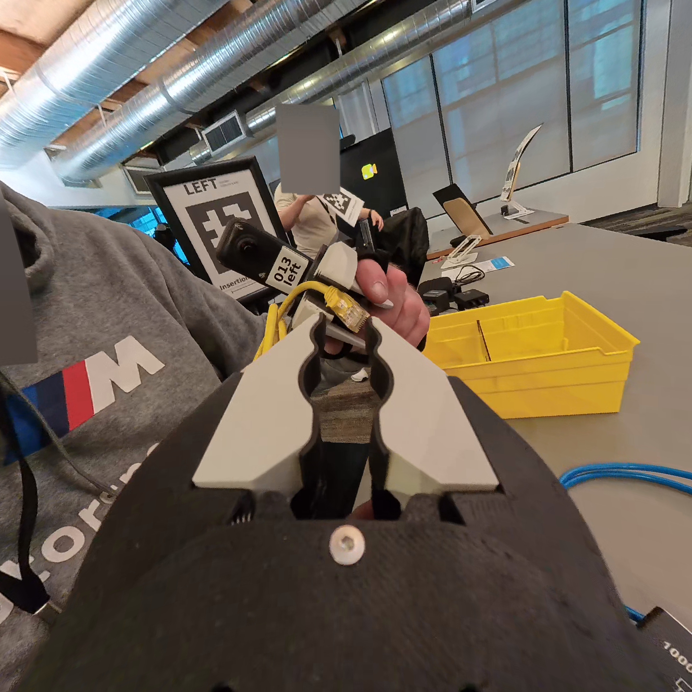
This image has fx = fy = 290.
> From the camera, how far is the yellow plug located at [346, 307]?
15.1 centimetres or so.
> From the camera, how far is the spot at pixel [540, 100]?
384.7 centimetres or so.
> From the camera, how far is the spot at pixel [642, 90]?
353.9 centimetres or so.
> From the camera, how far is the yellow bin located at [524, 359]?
35.4 centimetres or so.
